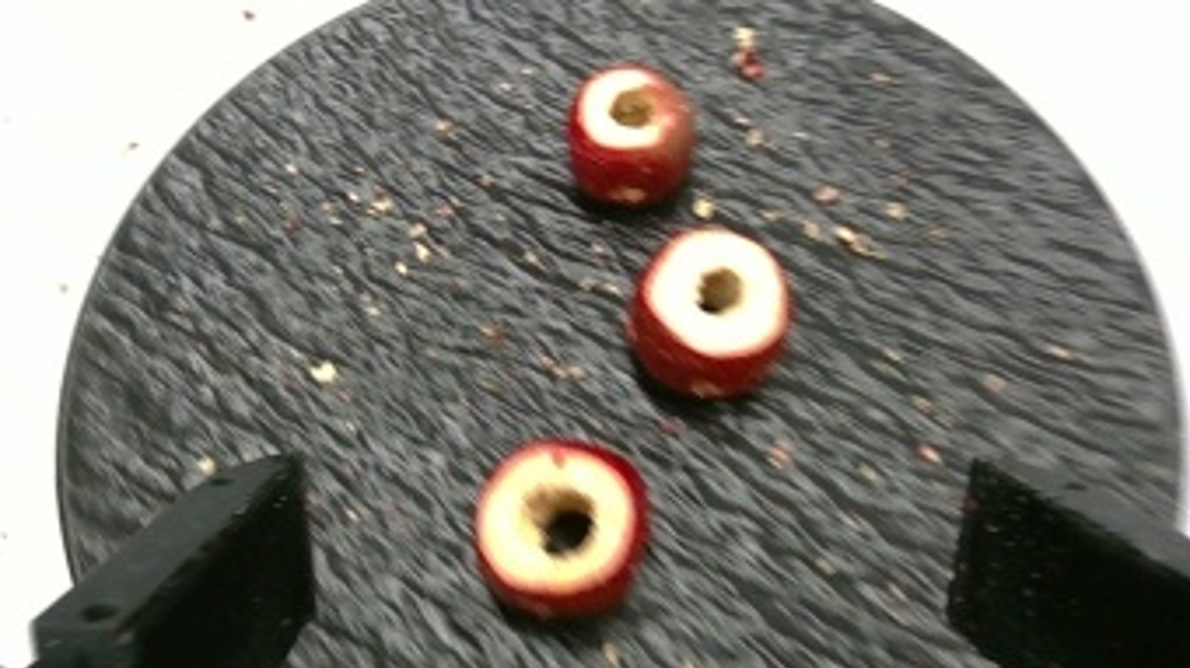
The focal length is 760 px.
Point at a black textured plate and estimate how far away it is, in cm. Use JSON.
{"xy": [260, 278], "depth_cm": 16.6}
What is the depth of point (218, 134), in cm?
17.3
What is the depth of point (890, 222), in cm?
16.1
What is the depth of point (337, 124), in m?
0.178
